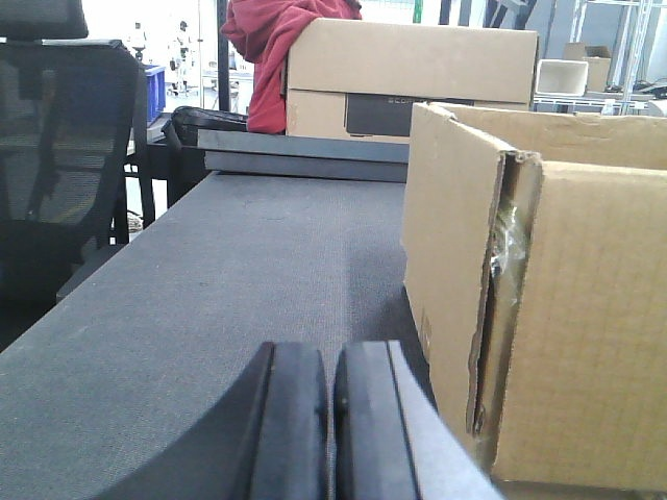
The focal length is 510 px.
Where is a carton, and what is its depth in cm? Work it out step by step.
Pixel: (378, 68)
Edge pixels: (287, 76), (532, 90)
Apparent size = sqrt((532 - 287)**2 + (90 - 76)**2) = 245 px
Physical size ~ 45.0 cm
Distance = focal length * physical size / apparent size = 510 * 45.0 / 245 = 93.7 cm
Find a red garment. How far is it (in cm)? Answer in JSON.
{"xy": [263, 28], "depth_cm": 95.0}
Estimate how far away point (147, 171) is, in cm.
137.4
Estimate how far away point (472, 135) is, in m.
0.26
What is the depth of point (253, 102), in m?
0.99
